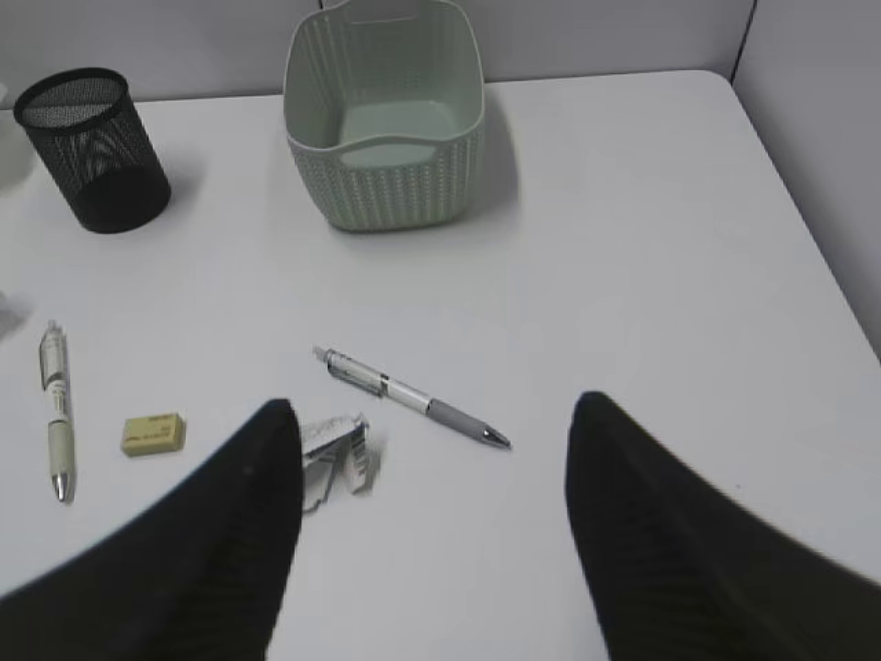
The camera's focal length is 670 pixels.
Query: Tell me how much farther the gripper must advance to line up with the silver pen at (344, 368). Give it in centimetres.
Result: Looks like 29 centimetres.
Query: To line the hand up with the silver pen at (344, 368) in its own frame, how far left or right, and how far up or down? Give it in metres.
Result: It's 0.05 metres to the left and 0.15 metres down.
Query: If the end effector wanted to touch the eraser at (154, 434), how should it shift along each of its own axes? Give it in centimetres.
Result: The TCP reaches the eraser at (154, 434) after a tool-frame translation of 17 centimetres to the left, 17 centimetres down and 25 centimetres forward.
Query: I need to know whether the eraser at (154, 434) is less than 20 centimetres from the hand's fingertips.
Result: No
